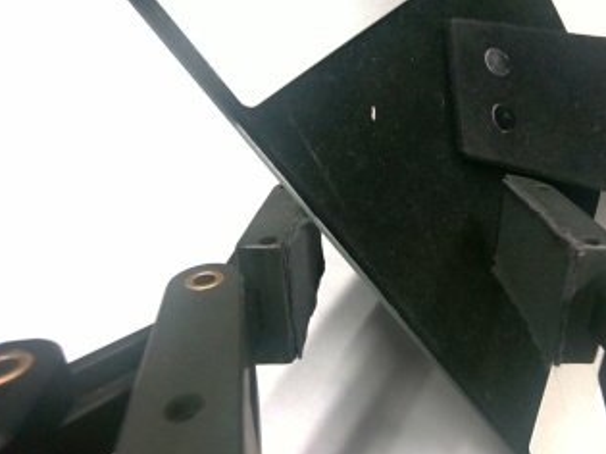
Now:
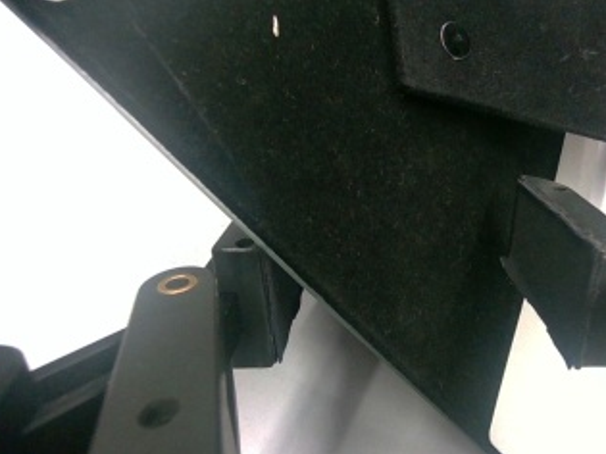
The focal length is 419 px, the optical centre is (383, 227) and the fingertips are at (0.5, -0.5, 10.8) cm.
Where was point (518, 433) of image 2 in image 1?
out of view
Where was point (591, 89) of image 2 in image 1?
out of view
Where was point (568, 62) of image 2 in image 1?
[599, 132]
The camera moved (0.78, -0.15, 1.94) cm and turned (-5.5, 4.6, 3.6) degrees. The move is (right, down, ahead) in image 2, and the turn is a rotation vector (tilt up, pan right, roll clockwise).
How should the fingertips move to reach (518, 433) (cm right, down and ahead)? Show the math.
Match in image 1: out of view, so can't triangulate
Depth by eye: about 11.4 cm
Right of the camera = (x - centre x) * depth / focal length = (518 - 383) * 11.4 / 419 = 3.7 cm
Down from the camera = (y - centre y) * depth / focal length = (433 - 227) * 11.4 / 419 = 5.6 cm
Offset = (right, down, depth) - fingertips = (3.7, 5.6, 11.4) - (0.5, -0.5, 10.8) = (3.2, 6.1, 0.6) cm
Between the fingers? no
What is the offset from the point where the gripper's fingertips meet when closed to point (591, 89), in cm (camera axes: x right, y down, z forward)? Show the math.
Match in image 1: out of view, so can't triangulate
Depth by eye: about 11.9 cm
Right of the camera = (x - centre x) * depth / focal length = (591 - 383) * 11.9 / 419 = 5.9 cm
Down from the camera = (y - centre y) * depth / focal length = (89 - 227) * 11.9 / 419 = -3.9 cm
Offset = (right, down, depth) - fingertips = (5.9, -3.9, 11.9) - (0.5, -0.5, 10.8) = (5.4, -3.4, 1.1) cm
Between the fingers? no
